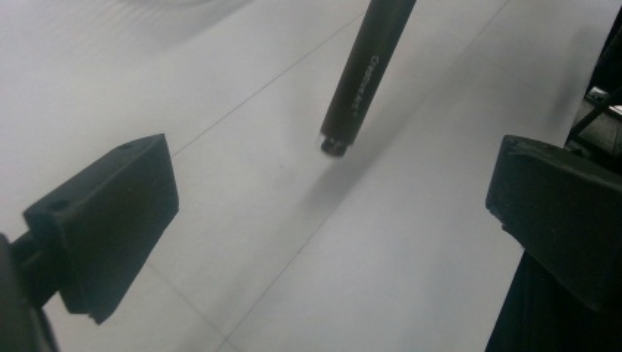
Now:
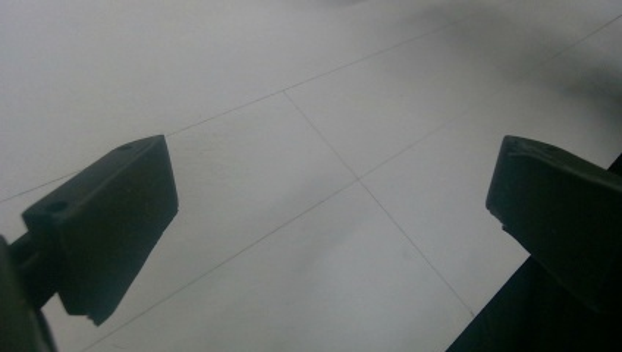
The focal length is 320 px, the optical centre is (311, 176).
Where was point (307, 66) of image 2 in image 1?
hidden
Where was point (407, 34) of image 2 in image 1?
[282, 61]
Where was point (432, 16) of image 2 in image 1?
[313, 25]
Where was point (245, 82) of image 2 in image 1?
hidden
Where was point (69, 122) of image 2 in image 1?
out of view
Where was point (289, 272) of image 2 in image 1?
out of view
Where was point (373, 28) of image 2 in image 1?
[234, 64]
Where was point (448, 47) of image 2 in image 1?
[339, 67]
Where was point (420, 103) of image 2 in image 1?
[309, 170]
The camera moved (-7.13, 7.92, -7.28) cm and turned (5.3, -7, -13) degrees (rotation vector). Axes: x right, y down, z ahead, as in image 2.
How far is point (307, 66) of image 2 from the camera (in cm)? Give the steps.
Same point in image 1: hidden, so can't triangulate
Depth by eye ≈ 26.8 cm
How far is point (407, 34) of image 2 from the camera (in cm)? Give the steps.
Same point in image 1: (282, 61)
Lens distortion: small
Without the rotation = (282, 61) rotated by (-5.3, 7, 13) degrees = (344, 94)
Disparity in x = 344 - 407 = -63 px
Pixels from centre = 344 - 311 = 33 px
Depth = (focal length × move right - pixels from centre × move ahead) / disparity = (320 × (-7.13) - 33 × (-7.28)) / (-63) = (-2281.6 - (-240.24)) / (-63) = -2041.36 / (-63) = 32.4 cm
